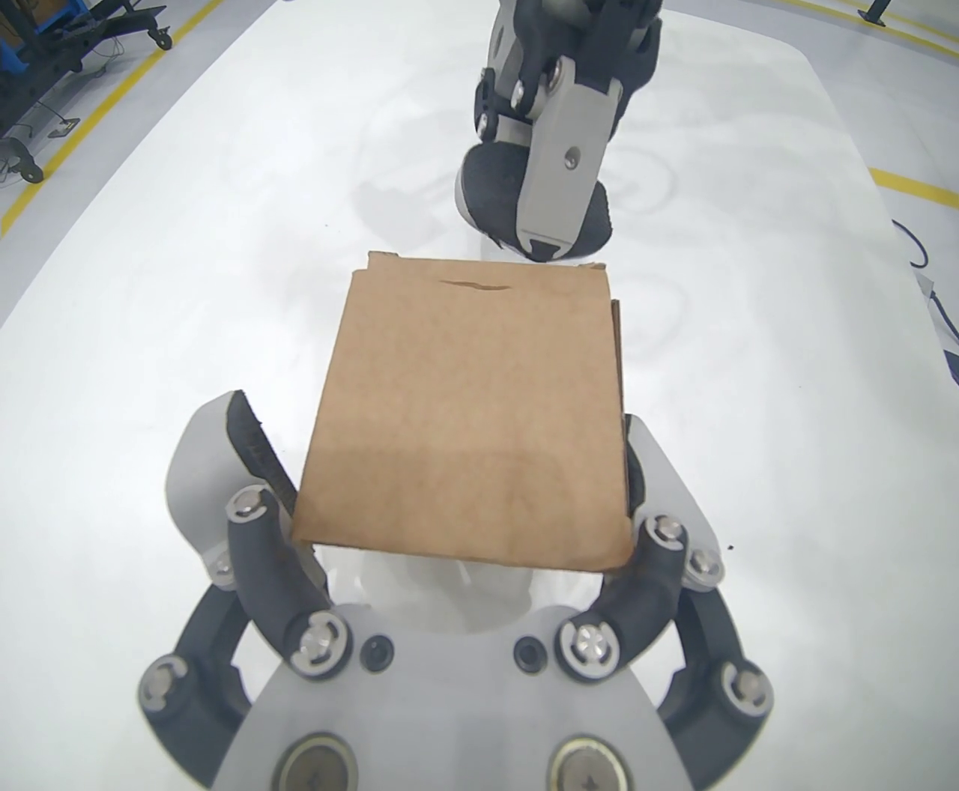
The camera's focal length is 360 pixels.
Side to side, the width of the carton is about 84mm.
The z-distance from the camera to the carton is 107mm.
